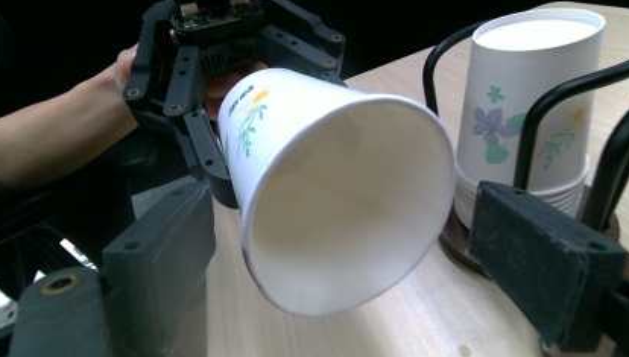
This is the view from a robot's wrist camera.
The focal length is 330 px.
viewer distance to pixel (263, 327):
22.5 centimetres
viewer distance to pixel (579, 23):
15.4 centimetres
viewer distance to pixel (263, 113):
9.6 centimetres
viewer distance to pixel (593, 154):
26.6 centimetres
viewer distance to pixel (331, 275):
11.7 centimetres
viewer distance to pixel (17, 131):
30.8 centimetres
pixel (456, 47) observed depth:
50.0 centimetres
